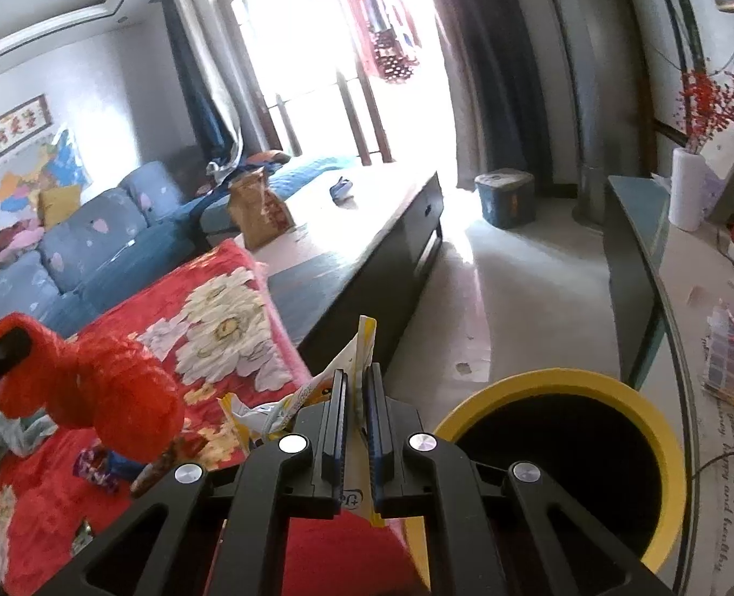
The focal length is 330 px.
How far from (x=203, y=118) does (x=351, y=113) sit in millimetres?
1239

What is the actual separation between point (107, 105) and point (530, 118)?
3525 mm

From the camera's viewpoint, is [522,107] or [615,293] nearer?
[615,293]

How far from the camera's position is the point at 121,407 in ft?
0.415

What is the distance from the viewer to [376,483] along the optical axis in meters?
0.069

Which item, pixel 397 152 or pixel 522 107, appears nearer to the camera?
pixel 522 107

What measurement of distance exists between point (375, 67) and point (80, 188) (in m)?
2.792

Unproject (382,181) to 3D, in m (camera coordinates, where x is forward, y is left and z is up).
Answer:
(1.382, -0.068, 0.503)

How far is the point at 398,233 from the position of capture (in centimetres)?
105.2

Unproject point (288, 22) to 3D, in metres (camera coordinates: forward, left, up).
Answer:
(1.891, 0.586, 2.162)

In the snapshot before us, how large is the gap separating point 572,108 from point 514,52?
419 mm

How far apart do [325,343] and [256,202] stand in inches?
24.20

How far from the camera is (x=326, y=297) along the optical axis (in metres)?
0.732

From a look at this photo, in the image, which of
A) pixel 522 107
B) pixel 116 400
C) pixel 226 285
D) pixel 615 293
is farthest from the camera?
pixel 522 107

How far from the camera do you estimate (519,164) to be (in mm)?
1639

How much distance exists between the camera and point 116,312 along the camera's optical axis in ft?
2.142

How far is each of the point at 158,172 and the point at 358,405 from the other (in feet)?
10.693

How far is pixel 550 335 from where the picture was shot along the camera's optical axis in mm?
996

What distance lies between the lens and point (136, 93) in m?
2.281

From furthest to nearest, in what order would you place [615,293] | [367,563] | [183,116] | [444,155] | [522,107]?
[183,116]
[444,155]
[522,107]
[615,293]
[367,563]

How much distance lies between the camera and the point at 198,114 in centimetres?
223.7

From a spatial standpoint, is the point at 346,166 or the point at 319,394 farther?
the point at 346,166

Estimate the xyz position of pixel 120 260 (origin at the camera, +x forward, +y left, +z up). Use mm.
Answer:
(1736, 1599, 248)
